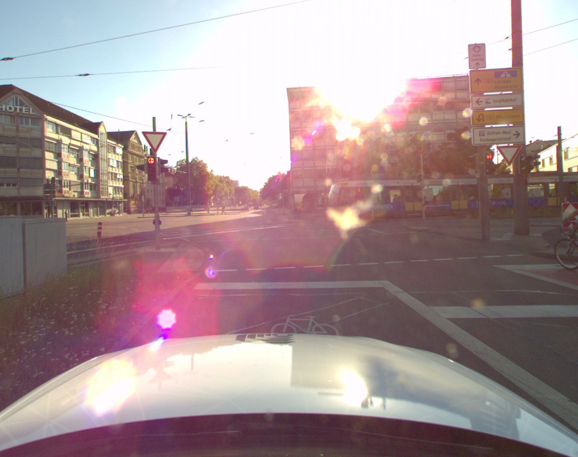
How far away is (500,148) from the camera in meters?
13.3

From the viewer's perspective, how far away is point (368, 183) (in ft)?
87.5

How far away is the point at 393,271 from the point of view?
7.87m

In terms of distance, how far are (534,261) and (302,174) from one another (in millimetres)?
47174

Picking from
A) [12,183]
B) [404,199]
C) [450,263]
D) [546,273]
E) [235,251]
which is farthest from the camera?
[12,183]

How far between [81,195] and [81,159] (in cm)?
648

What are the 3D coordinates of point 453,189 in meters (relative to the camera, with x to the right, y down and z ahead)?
(14.37, -3.45, 31.91)

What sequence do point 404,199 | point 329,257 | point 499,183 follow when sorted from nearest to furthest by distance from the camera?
point 329,257
point 404,199
point 499,183

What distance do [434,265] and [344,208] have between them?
18.0 metres

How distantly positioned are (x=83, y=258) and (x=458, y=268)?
7697 millimetres

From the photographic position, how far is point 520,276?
24.0ft

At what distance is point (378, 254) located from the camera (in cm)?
1033

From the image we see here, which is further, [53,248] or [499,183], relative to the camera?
[499,183]

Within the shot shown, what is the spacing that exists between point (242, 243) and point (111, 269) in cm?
830

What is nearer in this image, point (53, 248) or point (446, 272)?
point (53, 248)

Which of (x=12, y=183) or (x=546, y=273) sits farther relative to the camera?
(x=12, y=183)

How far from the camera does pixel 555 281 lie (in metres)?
6.97

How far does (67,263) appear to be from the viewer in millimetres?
5555

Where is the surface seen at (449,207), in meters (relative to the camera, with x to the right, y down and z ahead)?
(12.65, -1.76, 28.94)

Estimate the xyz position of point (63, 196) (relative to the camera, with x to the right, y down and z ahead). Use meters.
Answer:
(-37.62, -5.31, 55.39)

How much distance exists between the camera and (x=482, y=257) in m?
9.52

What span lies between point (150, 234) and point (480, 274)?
15455 millimetres

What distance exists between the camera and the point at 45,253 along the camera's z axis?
16.8ft
